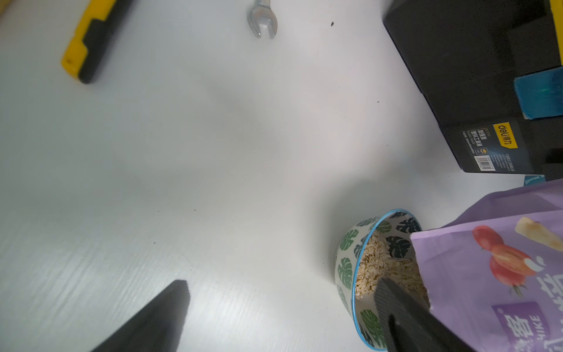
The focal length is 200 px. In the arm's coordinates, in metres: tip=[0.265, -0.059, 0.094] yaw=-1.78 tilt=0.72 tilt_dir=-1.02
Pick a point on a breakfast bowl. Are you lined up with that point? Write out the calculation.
Breakfast bowl: at (346, 267)
Where the gripper would land, going straight down: (229, 240)
Gap right in the picture ≈ 0.096 m
Gap up in the picture ≈ -0.030 m
Picture right, in the arm's axes = (cos(yaw), sin(yaw)) = (cos(-1.78), sin(-1.78)) = (-0.208, -0.978)
Picture up, in the arm's axes = (-sin(yaw), cos(yaw)) = (0.978, -0.208)
Move = gap right × picture right + gap up × picture up = 0.096 × (-0.208, -0.978) + (-0.030) × (0.978, -0.208) = (-0.049, -0.088) m
Goal = tip + move = (0.265, -0.059) + (-0.049, -0.088) = (0.216, -0.147) m
Length of the move = √((-0.049)² + (-0.088)²) = 0.101 m
Lined up (within 0.02 m)? 0.101 ≥ 0.02, so no
